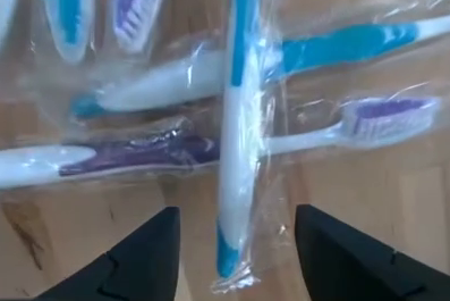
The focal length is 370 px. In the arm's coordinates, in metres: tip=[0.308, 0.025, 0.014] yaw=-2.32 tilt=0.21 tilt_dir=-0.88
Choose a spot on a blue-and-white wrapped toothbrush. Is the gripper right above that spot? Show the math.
Blue-and-white wrapped toothbrush: at (229, 123)
Spot straight below the gripper: (244, 217)
Offset right in the picture ~ -0.005 m
Offset up in the picture ~ 0.028 m
Picture right, in the arm's axes = (cos(yaw), sin(yaw)) = (cos(-2.32), sin(-2.32)) = (-0.681, -0.732)
Picture up, in the arm's axes = (-sin(yaw), cos(yaw)) = (0.732, -0.681)
Move = offset right * picture right + offset up * picture up = -0.005 * (-0.681, -0.732) + 0.028 * (0.732, -0.681) = (0.024, -0.015) m
Goal = tip + move = (0.308, 0.025) + (0.024, -0.015) = (0.332, 0.010) m
Distance to move = sqrt(0.024**2 + (-0.015)**2) = 0.028 m
Lined up (within 0.02 m)? 0.028 >= 0.02, so no
